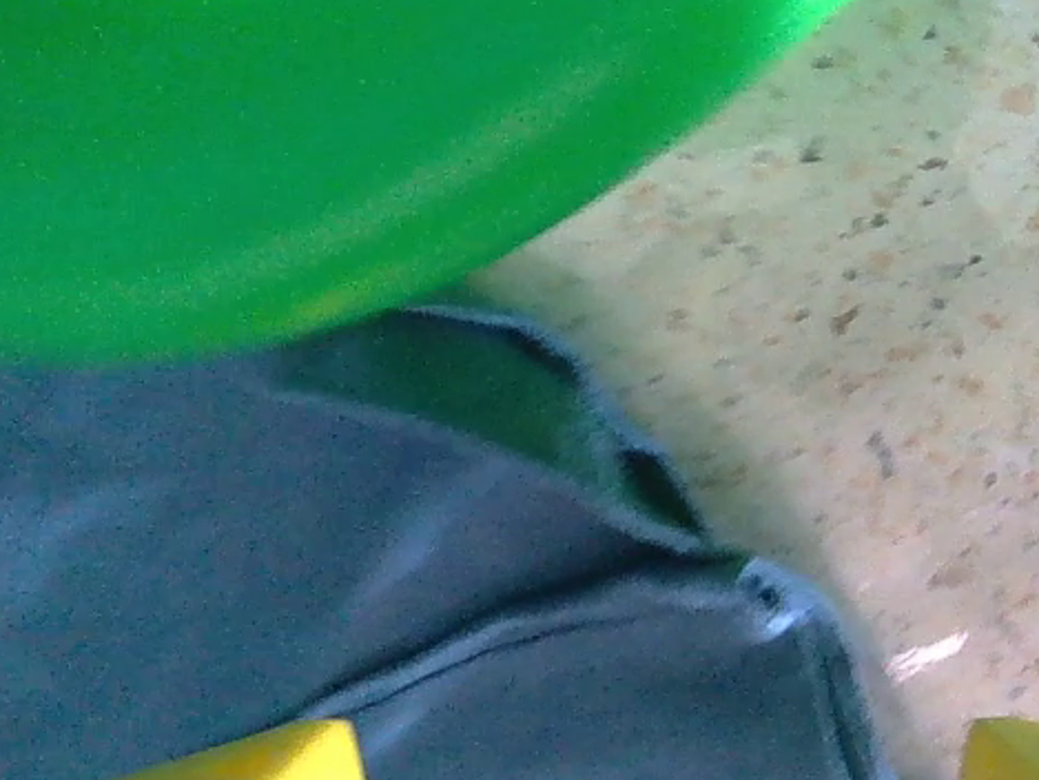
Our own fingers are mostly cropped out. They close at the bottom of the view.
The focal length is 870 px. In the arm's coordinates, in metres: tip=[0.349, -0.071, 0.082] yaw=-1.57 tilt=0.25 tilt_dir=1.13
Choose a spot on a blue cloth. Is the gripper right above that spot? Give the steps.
Blue cloth: pixel (393, 521)
Going straight down, the gripper lands at: (740, 512)
Offset right in the picture ≈ -0.067 m
Offset up in the picture ≈ -0.008 m
Picture right, in the arm's axes = (cos(yaw), sin(yaw)) = (cos(-1.57), sin(-1.57)) = (0.001, -1.000)
Picture up, in the arm's axes = (-sin(yaw), cos(yaw)) = (1.000, 0.001)
Move = offset right * picture right + offset up * picture up = -0.067 * (0.001, -1.000) + (-0.008) * (1.000, 0.001) = (-0.008, 0.067) m
New position = tip + move = (0.349, -0.071) + (-0.008, 0.067) = (0.341, -0.004) m
Distance to move = sqrt((-0.008)^2 + 0.067^2) = 0.067 m
Lined up (within 0.02 m)? 0.067 >= 0.02, so no
